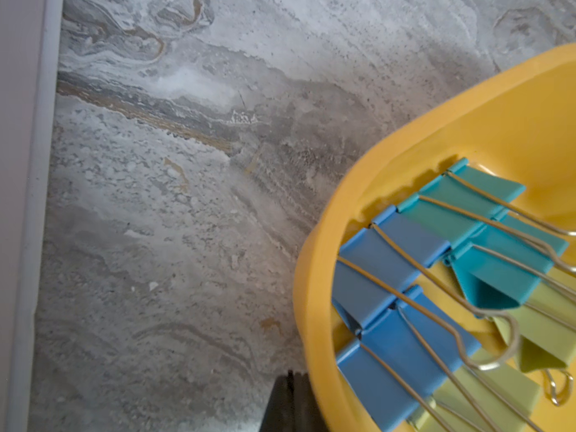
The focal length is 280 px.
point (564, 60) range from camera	8.5 centimeters.
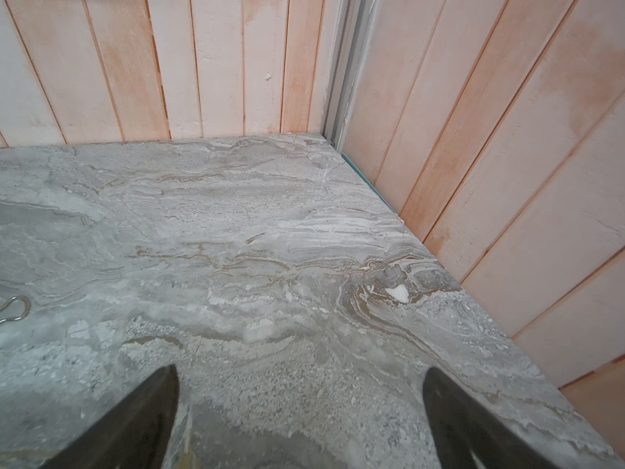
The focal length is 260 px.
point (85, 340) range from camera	17.1 centimeters.
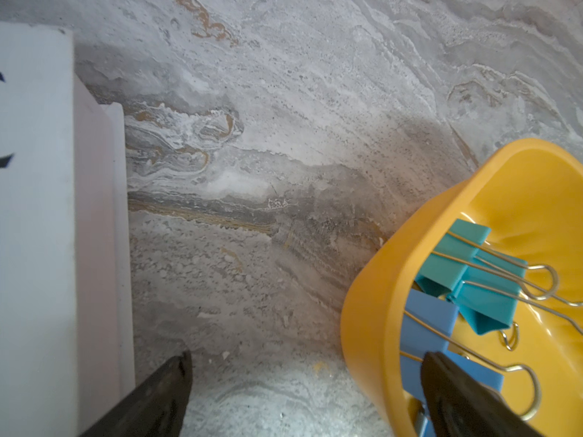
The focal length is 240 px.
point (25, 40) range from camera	9.0 centimeters.
